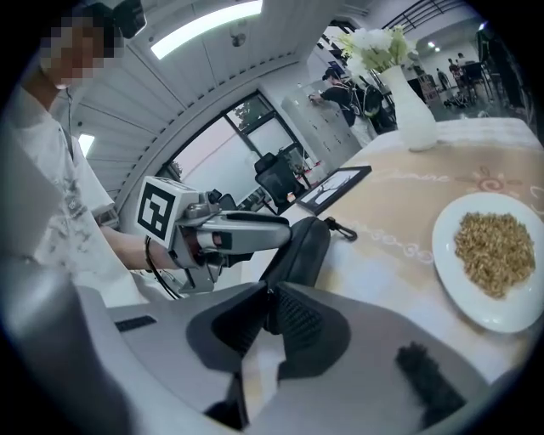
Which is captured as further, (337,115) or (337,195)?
(337,115)

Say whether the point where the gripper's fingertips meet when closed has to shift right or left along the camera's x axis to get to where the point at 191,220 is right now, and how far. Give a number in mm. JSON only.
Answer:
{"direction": "left", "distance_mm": 87}

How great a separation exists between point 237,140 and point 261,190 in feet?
3.892

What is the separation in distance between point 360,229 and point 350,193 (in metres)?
0.130

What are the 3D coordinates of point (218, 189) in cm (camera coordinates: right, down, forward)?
(-121.7, -62.5, 257.2)

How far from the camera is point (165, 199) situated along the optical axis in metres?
0.111

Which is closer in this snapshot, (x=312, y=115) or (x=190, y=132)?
(x=312, y=115)

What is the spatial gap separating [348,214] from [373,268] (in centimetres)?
12.3

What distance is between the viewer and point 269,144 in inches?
98.24

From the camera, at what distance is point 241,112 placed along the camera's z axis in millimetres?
2219

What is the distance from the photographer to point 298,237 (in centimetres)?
14.2

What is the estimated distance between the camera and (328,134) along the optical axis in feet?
6.383

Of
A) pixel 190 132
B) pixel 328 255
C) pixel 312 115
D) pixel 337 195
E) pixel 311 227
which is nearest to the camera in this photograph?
pixel 311 227

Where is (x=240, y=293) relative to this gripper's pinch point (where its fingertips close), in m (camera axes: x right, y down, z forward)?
(-0.017, -0.001, -0.026)

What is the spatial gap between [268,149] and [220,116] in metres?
1.256

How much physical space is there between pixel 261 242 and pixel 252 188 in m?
2.683

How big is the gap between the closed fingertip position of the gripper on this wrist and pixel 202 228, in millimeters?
87

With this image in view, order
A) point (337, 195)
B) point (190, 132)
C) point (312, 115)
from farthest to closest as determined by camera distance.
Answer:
point (190, 132) > point (312, 115) > point (337, 195)

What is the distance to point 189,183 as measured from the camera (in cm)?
243.9

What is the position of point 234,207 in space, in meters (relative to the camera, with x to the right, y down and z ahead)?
(-0.587, -0.163, 1.792)

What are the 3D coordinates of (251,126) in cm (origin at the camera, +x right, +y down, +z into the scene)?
(-50.1, -195.9, 233.3)

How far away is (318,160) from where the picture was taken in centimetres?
241.7

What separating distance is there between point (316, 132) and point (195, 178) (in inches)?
100.46

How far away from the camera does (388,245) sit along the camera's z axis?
0.125 metres

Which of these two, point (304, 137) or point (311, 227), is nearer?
point (311, 227)

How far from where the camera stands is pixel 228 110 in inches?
84.78

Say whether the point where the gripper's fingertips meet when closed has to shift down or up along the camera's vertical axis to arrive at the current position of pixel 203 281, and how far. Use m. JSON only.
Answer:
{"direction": "down", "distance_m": 0.032}
